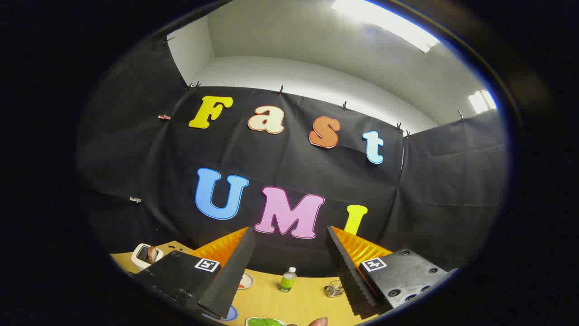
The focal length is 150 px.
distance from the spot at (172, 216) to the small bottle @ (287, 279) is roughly 34.0 inches
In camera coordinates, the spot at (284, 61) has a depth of 50.5 inches.
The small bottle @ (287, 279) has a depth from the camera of 18.8 inches.
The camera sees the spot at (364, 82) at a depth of 52.9 inches.
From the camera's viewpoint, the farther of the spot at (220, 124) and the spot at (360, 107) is the spot at (360, 107).
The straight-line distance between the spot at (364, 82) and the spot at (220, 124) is 65.2 inches.
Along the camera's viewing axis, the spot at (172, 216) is 28.2 inches out.
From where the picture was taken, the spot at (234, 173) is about 31.3 inches away.
